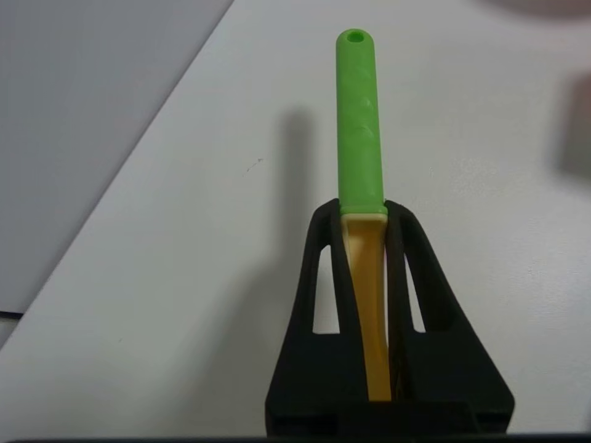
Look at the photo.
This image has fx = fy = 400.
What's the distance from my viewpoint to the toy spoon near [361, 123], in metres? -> 0.122 metres.
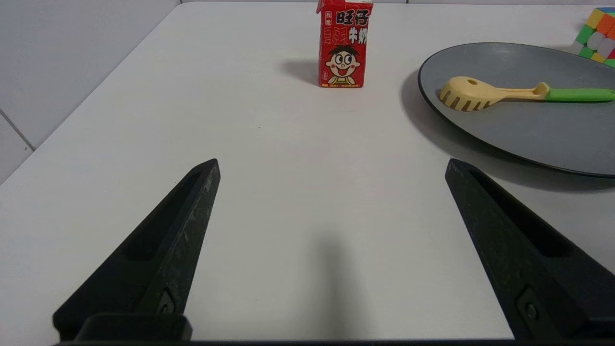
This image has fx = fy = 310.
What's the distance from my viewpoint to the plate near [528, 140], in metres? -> 0.267 metres.
